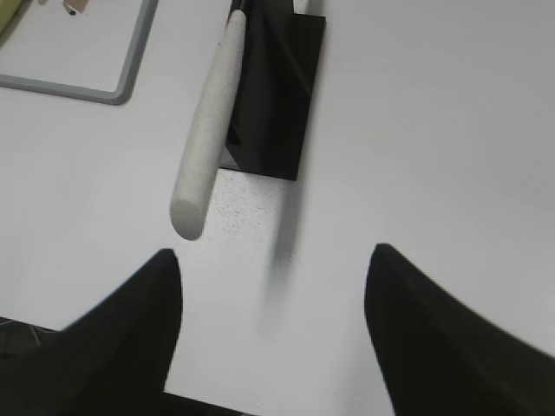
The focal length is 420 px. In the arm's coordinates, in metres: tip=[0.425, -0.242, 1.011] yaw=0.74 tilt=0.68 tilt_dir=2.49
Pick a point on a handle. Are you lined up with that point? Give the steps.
Handle: at (199, 166)
Going straight down, the gripper lands at: (308, 290)
Gap right in the picture ~ -0.047 m
Gap up in the picture ~ 0.059 m
Picture right, in the arm's axes = (cos(yaw), sin(yaw)) = (cos(0.74), sin(0.74)) = (0.738, 0.674)
Picture up, in the arm's axes = (-sin(yaw), cos(yaw)) = (-0.674, 0.738)
Move = gap right * picture right + gap up * picture up = -0.047 * (0.738, 0.674) + 0.059 * (-0.674, 0.738) = (-0.074, 0.012) m
Goal = tip + move = (0.425, -0.242) + (-0.074, 0.012) = (0.351, -0.230) m
Distance to move = sqrt((-0.074)**2 + 0.012**2) = 0.075 m
Lined up (within 0.02 m)? 0.075 >= 0.02, so no
